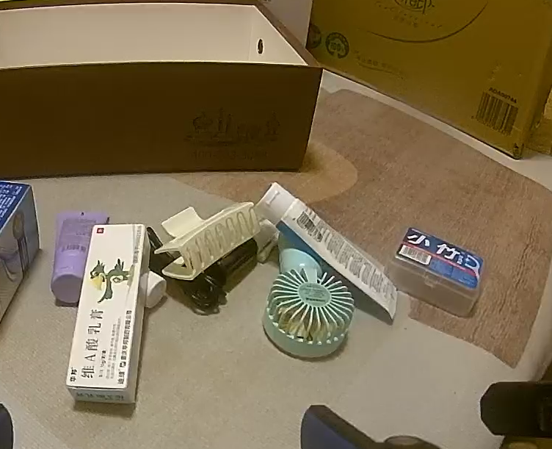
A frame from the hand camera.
How far is it from the surface at column 141, row 148 over to the surface at column 354, row 386? Reply in plain English.
Measured point to point, the surface at column 141, row 148 and the surface at column 354, row 386 are 295 millimeters apart.
Please tell me the depth of the surface at column 362, row 103 as seen from the camera. Reply in plain English.
The surface at column 362, row 103 has a depth from the camera of 753 millimeters.
Depth-wise, the surface at column 354, row 386 or the surface at column 88, row 400: which comes first? Reply in plain English.
Depth-wise, of the surface at column 354, row 386 and the surface at column 88, row 400, the nearer is the surface at column 88, row 400.
How far is the surface at column 141, row 148 from me, looking through this camera? Reply in plain English.
The surface at column 141, row 148 appears at a camera distance of 511 millimeters.
Distance of the surface at column 488, row 37 from the lens? Reply in plain English.
The z-distance from the camera to the surface at column 488, row 37 is 662 millimeters.
